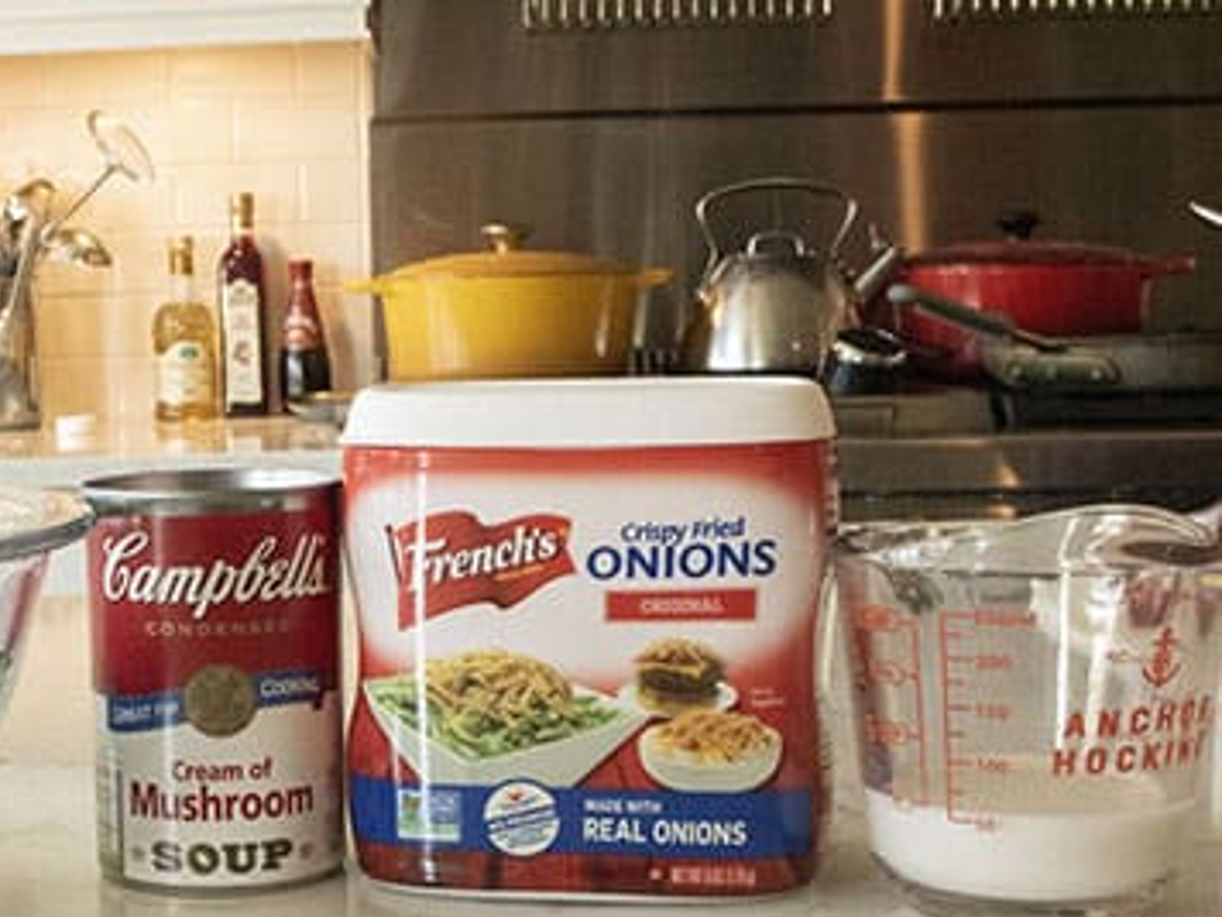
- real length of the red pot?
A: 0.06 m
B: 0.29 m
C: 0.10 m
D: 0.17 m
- B
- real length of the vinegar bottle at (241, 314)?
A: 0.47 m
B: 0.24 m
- B
